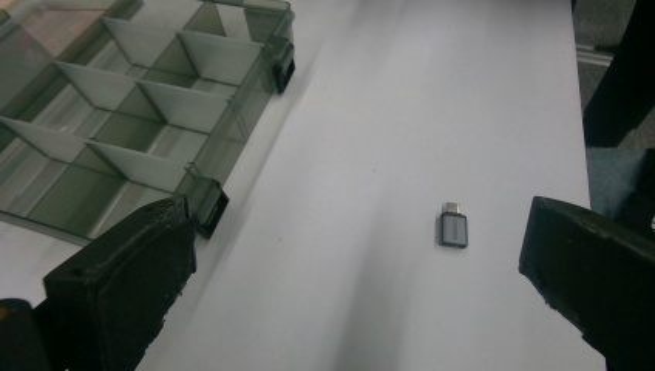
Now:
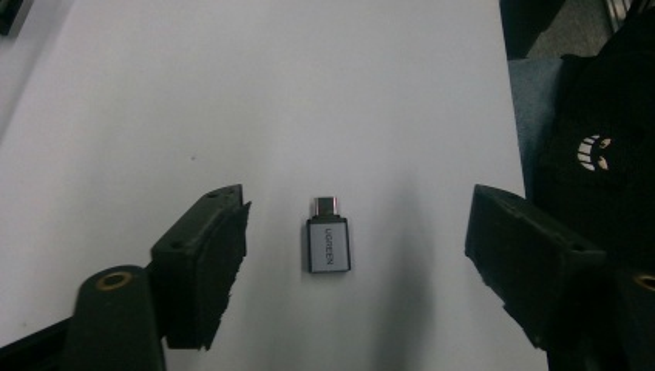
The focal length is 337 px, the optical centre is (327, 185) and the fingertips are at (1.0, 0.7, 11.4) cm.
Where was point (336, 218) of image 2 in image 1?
[459, 215]
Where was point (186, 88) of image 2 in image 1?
[371, 131]
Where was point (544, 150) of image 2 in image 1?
[620, 218]
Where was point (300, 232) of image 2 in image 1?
[435, 221]
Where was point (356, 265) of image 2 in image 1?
[469, 243]
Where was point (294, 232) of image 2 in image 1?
[431, 220]
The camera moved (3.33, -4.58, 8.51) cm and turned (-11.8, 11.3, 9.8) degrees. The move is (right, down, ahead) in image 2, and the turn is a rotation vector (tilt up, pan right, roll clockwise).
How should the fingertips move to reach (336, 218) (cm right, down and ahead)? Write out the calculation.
Match in image 1: (459, 215)
Lens distortion: small
With the camera's turn undone = (459, 215) rotated by (11.8, -11.3, -9.8) degrees = (385, 129)
Disparity in y = 129 − 218 = -89 px
Pixels from centre = 129 − 185 = -56 px
Depth = (focal length × move down − pixels from centre × move ahead) ÷ disparity = (337 × (-4.58) − (-56) × 8.51) ÷ (-89) = (-1543.46 − (-476.56)) ÷ (-89) = -1066.9 ÷ (-89) = 12.0 cm
Right of the camera = (x − centre x) × depth ÷ focal length = (336 − 327) × 12.0 ÷ 337 = 0.3 cm
Down from the camera = (y − centre y) × depth ÷ focal length = (218 − 185) × 12.0 ÷ 337 = 1.2 cm
Offset = (right, down, depth) − fingertips = (0.3, 1.2, 12.0) − (1.0, 0.7, 11.4) = (-0.7, 0.5, 0.6) cm
Would the fingertips close on that exact spot? yes
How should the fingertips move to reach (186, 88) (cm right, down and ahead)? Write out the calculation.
Match in image 1: (371, 131)
Lens distortion: small
With the camera's turn undone = (371, 131) rotated by (11.8, -11.3, -9.8) degrees = (288, 55)
Disparity in x = 288 − 186 = 102 px
Pixels from centre = 288 − 327 = -39 px
Depth = (focal length × move right − pixels from centre × move ahead) ÷ disparity = (337 × 3.33 − (-39) × 8.51) ÷ 102 = (1122.21 − (-331.89)) ÷ 102 = 1454.1 ÷ 102 = 14.3 cm
Right of the camera = (x − centre x) × depth ÷ focal length = (186 − 327) × 14.3 ÷ 337 = -6.0 cm
Down from the camera = (y − centre y) × depth ÷ focal length = (88 − 185) × 14.3 ÷ 337 = -4.1 cm
Offset = (right, down, depth) − fingertips = (-6.0, -4.1, 14.3) − (1.0, 0.7, 11.4) = (-7.0, -4.8, 2.9) cm
Would the fingertips close on that exact spot? no
